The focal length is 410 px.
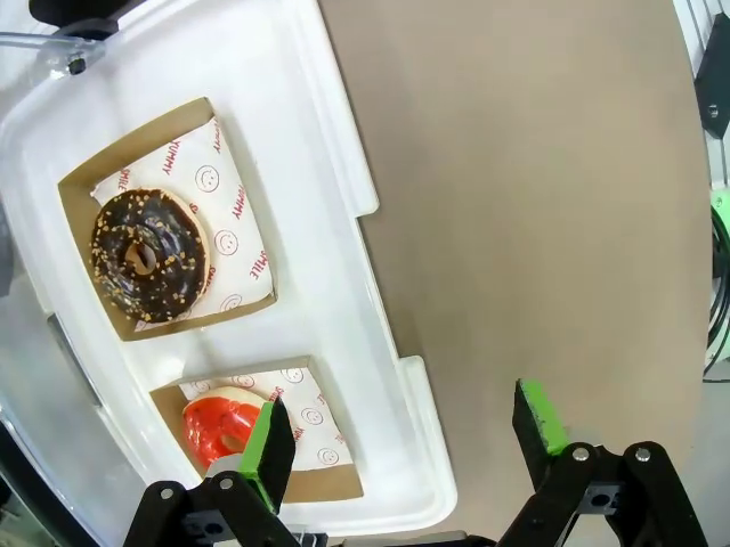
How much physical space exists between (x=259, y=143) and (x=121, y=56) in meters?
0.125

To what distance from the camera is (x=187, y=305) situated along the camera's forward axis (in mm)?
260

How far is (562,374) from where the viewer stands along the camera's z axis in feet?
0.929

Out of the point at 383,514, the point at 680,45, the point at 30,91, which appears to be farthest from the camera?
the point at 383,514

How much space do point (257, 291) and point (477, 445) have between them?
0.212 meters

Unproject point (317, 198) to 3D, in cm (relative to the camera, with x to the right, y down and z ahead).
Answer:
(-2.9, -5.0, 25.1)

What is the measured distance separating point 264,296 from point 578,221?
0.209 meters

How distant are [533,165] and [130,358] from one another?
343 mm

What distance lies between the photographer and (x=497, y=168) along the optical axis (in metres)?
0.239

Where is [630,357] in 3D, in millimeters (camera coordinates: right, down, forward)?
(208, 61, 273)

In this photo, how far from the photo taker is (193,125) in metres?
0.237

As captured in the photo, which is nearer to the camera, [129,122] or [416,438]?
[129,122]

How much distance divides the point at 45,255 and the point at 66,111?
0.424 ft

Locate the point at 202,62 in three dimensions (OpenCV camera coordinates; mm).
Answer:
(-103, -139, 225)

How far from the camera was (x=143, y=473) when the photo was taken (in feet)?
1.141

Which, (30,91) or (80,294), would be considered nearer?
(30,91)

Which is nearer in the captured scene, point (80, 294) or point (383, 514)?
point (80, 294)

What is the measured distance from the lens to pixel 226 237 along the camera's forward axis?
0.267 metres

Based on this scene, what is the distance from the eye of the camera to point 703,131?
0.210 metres

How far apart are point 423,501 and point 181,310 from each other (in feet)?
0.817

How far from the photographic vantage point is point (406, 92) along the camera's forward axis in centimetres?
22.9

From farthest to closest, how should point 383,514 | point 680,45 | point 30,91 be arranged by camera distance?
point 383,514, point 30,91, point 680,45

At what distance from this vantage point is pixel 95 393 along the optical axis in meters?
0.320
